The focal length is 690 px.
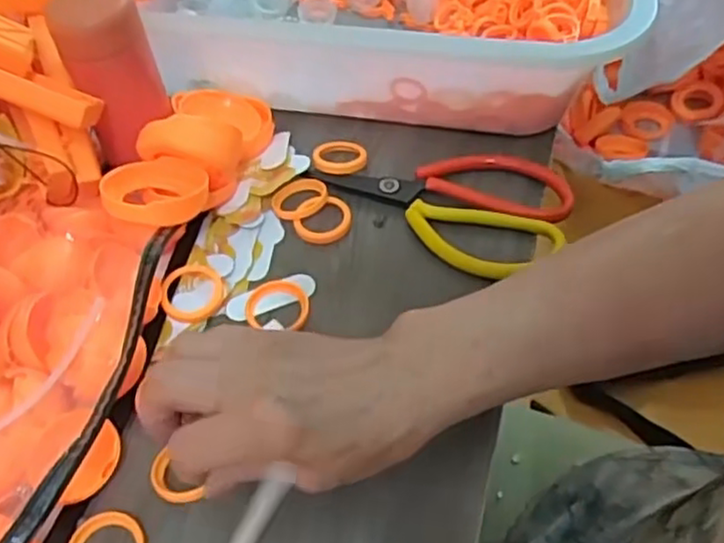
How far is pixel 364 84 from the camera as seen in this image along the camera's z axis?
1.438 feet

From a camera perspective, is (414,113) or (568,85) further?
(414,113)

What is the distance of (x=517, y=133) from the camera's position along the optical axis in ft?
1.496

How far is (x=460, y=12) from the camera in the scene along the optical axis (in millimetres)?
492

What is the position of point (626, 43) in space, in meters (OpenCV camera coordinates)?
(0.140, -0.121, 0.375)

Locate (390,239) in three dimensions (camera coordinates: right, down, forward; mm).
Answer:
(17, -19, 417)

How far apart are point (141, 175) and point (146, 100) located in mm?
52

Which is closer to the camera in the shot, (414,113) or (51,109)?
(51,109)

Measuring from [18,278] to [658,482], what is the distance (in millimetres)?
406

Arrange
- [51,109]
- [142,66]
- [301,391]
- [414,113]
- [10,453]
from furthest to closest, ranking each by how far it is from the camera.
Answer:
[414,113] → [142,66] → [51,109] → [10,453] → [301,391]

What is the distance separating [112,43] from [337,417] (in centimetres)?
25.3

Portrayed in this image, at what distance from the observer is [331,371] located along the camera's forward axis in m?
0.287

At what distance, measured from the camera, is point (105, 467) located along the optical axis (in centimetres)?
32.1

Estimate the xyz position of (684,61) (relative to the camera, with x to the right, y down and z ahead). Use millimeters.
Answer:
(296, -194, 655)

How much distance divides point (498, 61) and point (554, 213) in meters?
0.093

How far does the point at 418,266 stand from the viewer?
40.1 cm

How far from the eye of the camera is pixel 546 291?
0.306 meters

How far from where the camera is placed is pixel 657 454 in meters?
0.466

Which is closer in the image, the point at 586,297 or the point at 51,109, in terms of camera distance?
the point at 586,297

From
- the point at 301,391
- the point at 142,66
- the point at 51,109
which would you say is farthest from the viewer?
the point at 142,66

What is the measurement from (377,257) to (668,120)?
0.606m

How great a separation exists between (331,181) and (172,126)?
0.104 metres

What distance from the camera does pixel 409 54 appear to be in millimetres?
392
